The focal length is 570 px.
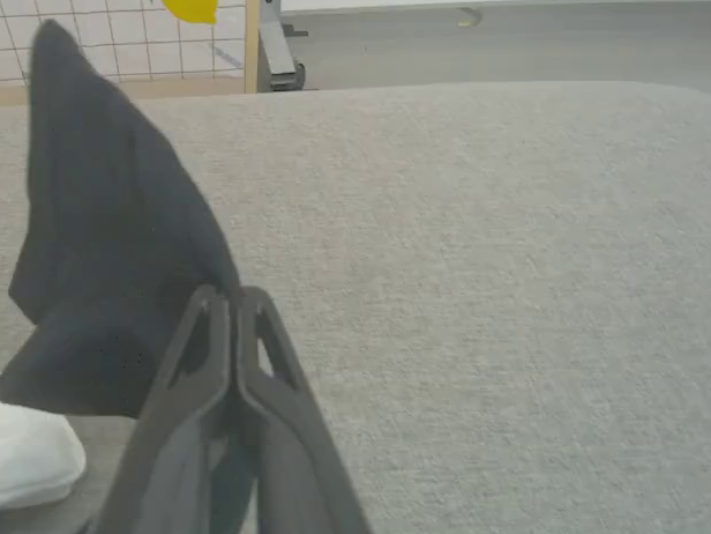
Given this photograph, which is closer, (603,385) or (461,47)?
(603,385)

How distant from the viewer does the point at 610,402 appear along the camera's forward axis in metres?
0.256

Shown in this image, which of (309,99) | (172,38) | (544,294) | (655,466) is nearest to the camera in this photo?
(655,466)

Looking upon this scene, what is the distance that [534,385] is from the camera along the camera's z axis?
0.253 meters

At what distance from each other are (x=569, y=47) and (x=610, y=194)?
0.892 m

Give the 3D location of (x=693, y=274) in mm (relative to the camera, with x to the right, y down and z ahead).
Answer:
(155, 3, 313)

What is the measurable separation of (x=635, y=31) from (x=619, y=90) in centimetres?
87.5

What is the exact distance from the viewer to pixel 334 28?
3.555 feet

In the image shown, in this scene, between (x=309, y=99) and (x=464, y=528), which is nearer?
(x=464, y=528)

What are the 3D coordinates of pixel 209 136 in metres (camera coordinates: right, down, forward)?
(-0.085, -0.077, 0.324)

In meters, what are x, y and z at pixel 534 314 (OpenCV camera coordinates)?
(0.076, 0.021, 0.277)

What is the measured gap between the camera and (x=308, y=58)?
1.038 meters

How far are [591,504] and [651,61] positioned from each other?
42.31 inches

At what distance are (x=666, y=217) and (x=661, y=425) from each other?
128 millimetres

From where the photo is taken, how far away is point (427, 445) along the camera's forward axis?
226 mm

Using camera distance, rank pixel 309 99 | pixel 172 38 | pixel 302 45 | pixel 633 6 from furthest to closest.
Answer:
pixel 633 6, pixel 302 45, pixel 172 38, pixel 309 99

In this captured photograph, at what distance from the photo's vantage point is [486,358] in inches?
10.09

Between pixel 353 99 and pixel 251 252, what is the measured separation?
0.152 meters

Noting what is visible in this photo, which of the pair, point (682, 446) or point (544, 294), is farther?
point (544, 294)

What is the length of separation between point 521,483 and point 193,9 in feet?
2.436

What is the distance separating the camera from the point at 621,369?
0.267 metres

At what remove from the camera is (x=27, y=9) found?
693 mm

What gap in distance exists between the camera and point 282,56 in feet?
2.927
